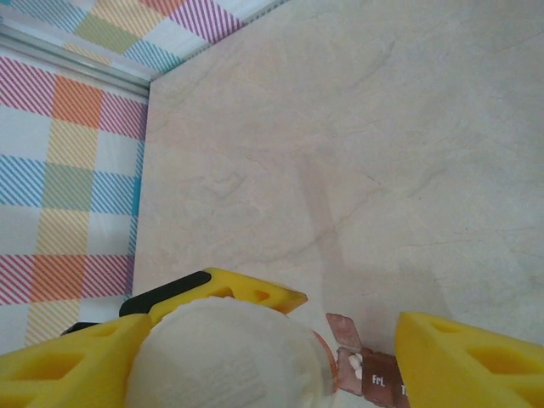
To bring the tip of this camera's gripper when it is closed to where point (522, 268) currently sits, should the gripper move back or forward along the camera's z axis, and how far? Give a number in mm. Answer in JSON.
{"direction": "forward", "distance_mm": 151}

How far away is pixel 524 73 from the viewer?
0.841 ft

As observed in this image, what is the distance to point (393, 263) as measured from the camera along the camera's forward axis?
1.021 feet

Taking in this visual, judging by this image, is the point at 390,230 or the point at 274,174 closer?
the point at 390,230

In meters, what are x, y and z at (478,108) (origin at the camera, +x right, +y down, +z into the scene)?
(0.175, -0.081, 0.275)

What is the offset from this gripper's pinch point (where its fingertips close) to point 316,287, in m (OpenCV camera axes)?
(0.052, 0.056, 0.275)

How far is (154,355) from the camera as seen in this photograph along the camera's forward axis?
76 millimetres

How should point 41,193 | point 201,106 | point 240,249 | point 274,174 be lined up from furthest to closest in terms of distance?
point 41,193
point 201,106
point 240,249
point 274,174

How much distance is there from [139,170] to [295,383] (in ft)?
2.516

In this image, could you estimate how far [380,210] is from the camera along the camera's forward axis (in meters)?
0.326

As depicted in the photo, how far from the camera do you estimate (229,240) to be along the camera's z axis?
480mm

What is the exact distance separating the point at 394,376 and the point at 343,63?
31.9 cm

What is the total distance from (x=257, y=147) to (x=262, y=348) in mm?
404

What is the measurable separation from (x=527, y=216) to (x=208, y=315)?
26.7cm

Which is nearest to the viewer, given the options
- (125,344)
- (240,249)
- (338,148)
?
(125,344)

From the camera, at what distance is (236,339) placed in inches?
2.85

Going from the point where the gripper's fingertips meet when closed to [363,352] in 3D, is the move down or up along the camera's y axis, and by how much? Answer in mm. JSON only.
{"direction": "down", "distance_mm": 100}

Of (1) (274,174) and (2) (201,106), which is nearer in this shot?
(1) (274,174)

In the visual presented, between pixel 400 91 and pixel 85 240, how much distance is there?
63.8cm

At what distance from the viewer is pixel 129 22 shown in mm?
542

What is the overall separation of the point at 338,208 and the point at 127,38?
0.495m

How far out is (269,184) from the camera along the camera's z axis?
0.437 meters

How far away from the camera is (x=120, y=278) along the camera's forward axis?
0.721 metres

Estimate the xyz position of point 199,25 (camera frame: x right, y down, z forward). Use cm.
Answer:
(-11.2, -29.1, 53.8)

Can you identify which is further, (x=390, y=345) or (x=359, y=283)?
(x=359, y=283)

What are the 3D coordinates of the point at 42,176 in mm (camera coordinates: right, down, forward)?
(-426, -54, 624)

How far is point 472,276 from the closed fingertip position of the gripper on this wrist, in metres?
0.238
